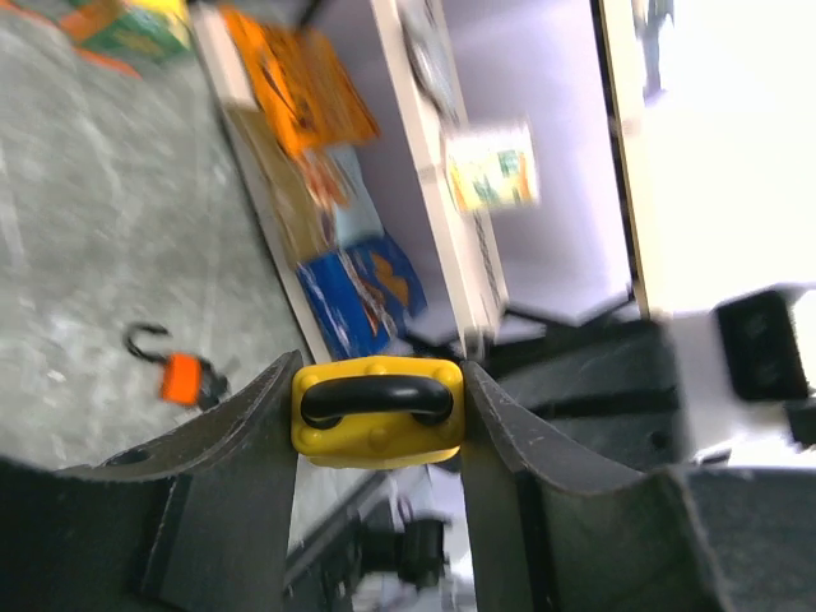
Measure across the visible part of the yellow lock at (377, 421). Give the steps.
Physical size ≈ 3.0 cm
Opposite edges: (377, 356), (377, 468)
Apparent size = 468 − 356 = 112 px
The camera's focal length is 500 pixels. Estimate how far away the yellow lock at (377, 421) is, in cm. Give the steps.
Distance = focal length × physical size ÷ apparent size = 500 × 3.0 ÷ 112 = 13.4 cm
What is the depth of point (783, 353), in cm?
17.6
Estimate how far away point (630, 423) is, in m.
0.187
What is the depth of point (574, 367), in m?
0.191
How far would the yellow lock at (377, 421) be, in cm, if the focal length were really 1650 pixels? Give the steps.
Distance = focal length × physical size ÷ apparent size = 1650 × 3.0 ÷ 112 = 44.2 cm
